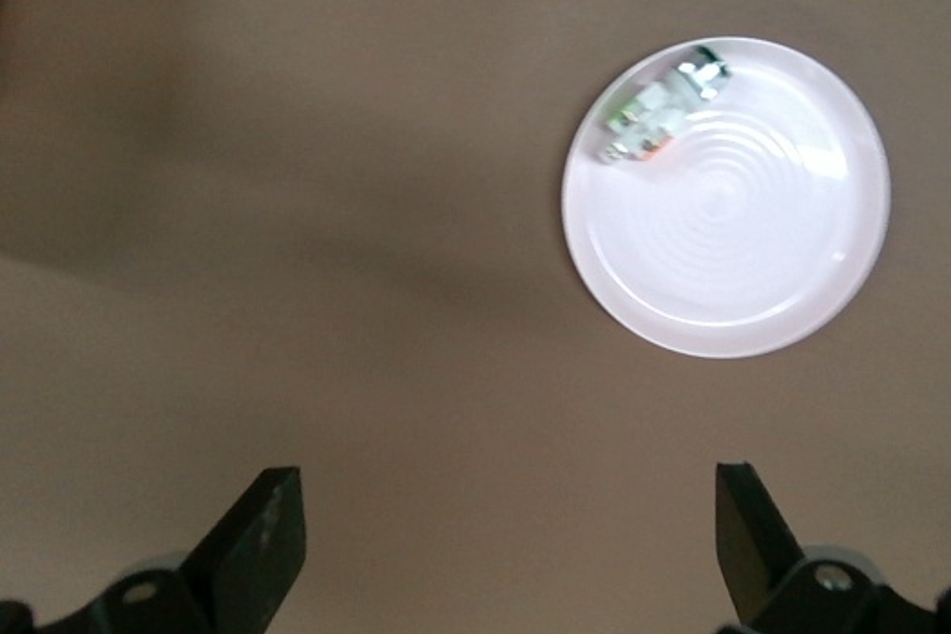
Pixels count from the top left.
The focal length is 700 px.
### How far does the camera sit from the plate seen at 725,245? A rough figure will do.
approx. 42cm

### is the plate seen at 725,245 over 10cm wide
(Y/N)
Y

